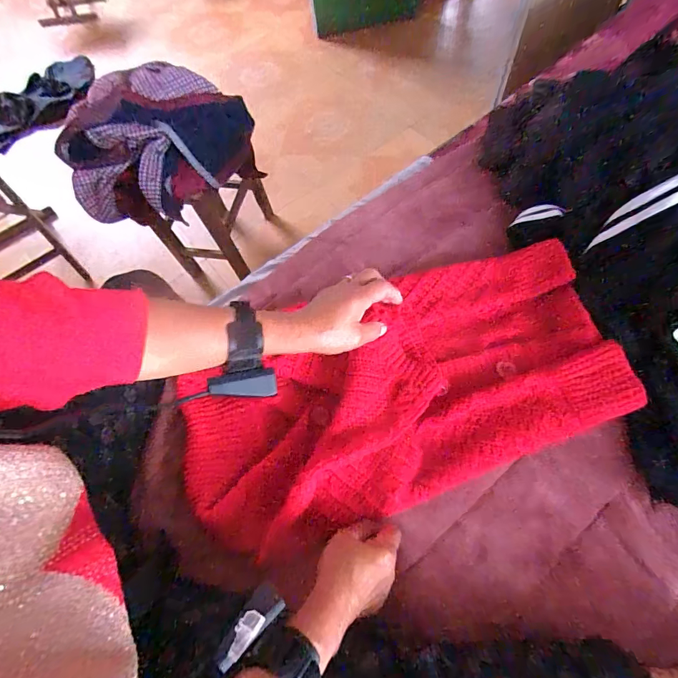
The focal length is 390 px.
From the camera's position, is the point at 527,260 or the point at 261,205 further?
the point at 261,205

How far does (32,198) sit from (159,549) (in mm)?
2121

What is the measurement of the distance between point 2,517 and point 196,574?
245mm

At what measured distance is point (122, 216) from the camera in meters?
1.040

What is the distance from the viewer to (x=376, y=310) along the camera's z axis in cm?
52.9

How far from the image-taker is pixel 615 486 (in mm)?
482

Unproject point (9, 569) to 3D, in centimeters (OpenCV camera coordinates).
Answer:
(-20.6, 14.4, 25.4)

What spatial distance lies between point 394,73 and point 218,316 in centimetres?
185.0

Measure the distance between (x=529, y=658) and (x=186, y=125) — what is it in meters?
1.227

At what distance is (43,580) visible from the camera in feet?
0.887

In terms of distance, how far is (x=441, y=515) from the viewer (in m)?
0.481

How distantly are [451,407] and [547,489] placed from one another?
15.6 centimetres

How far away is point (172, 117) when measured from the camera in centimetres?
100.2

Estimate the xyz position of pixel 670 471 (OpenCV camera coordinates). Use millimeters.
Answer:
(407, 162, 474)

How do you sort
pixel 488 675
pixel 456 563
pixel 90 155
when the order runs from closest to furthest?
pixel 488 675 → pixel 456 563 → pixel 90 155

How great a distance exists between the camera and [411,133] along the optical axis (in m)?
1.640

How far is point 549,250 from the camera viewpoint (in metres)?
0.549

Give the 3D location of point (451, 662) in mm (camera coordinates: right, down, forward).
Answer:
(105, 300, 368)

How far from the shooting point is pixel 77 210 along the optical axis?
79.30 inches

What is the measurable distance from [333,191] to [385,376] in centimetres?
150.8

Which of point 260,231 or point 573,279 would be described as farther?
point 260,231

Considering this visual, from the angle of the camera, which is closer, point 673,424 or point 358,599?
point 358,599

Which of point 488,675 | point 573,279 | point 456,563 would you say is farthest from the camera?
point 573,279
